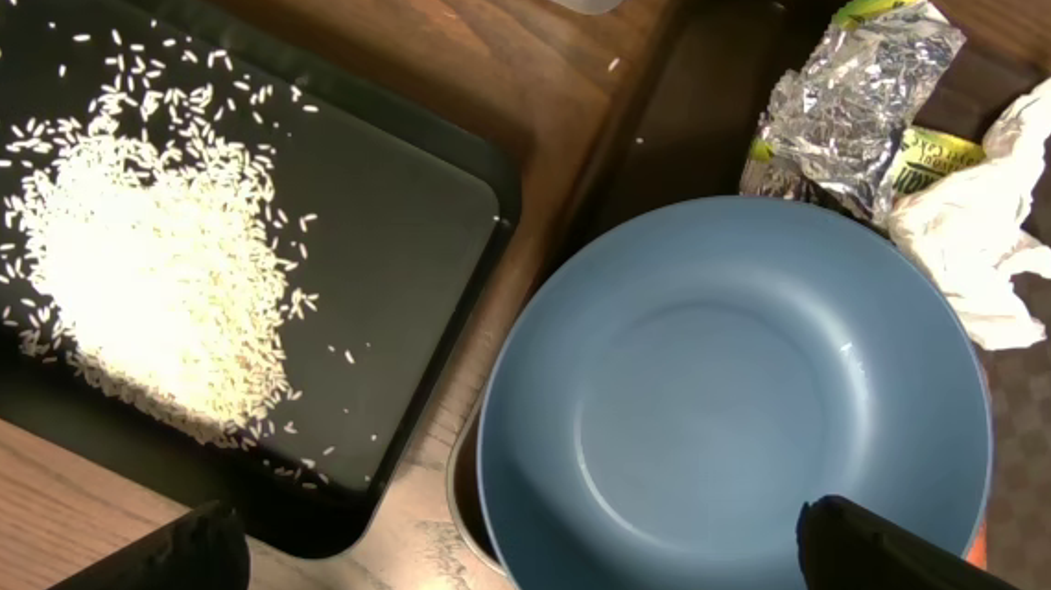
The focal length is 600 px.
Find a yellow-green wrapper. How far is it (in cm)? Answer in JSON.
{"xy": [930, 153], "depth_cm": 26.0}
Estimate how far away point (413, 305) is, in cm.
27.5
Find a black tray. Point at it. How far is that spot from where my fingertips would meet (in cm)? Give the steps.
Where the fingertips would meet: pixel (513, 533), depth ≈ 9.5 cm
Black tray: pixel (423, 209), depth ≈ 27.2 cm
Ahead = object depth − fingertip depth = 27.2 − 9.5 = 17.7 cm
Right of the fingertips ≈ -4.3 cm
Down from the fingertips ≈ -8.4 cm
Straight-line distance = √(ahead² + right² + down²) = √(17.7² + (-4.3)² + (-8.4)²) = 20.1 cm
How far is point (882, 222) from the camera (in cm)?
25.3
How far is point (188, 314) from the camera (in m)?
0.275
